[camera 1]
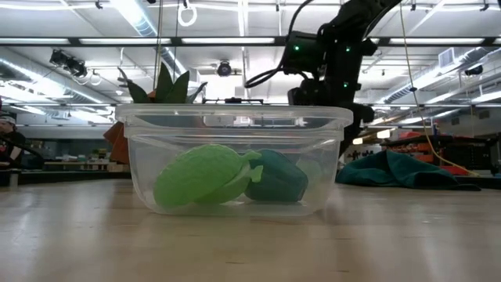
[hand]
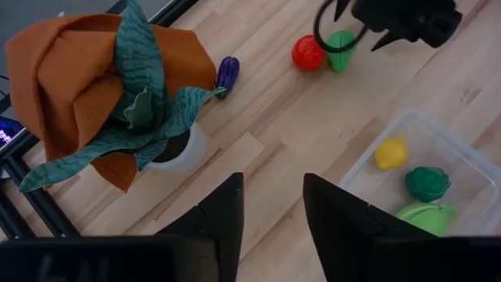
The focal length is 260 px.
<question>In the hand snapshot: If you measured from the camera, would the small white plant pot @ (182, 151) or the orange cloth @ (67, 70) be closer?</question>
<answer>the orange cloth</answer>
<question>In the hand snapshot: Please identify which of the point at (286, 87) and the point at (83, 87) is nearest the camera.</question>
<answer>the point at (83, 87)</answer>
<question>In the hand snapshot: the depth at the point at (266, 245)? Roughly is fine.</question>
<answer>15in</answer>
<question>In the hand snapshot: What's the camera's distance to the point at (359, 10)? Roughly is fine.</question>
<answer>12in</answer>
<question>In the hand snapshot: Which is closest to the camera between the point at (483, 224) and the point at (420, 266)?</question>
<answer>the point at (420, 266)</answer>
